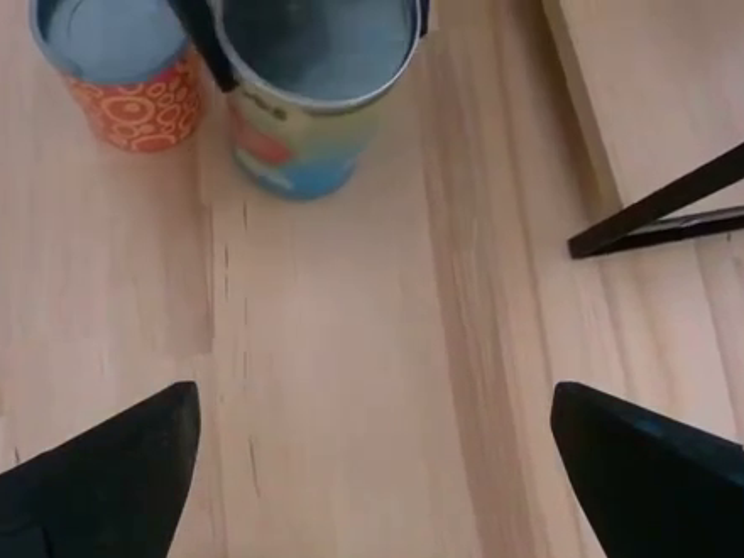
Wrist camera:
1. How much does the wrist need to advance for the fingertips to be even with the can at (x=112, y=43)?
153 millimetres
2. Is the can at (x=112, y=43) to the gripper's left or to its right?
Left
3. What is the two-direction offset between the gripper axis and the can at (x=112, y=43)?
Left: 102 millimetres, then up: 79 millimetres
